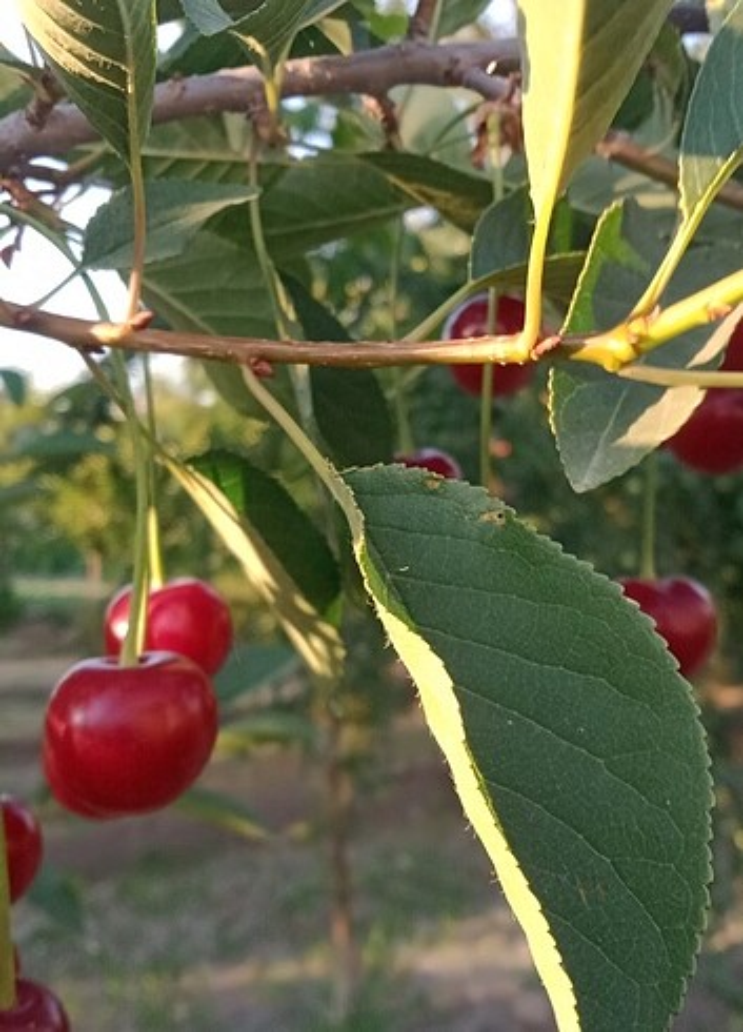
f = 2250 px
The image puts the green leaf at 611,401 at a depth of 10.8 inches.
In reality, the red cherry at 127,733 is 0.8 inches wide.
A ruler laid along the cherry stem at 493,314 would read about 2.0 inches.
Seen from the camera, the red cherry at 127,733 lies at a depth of 11.4 inches.
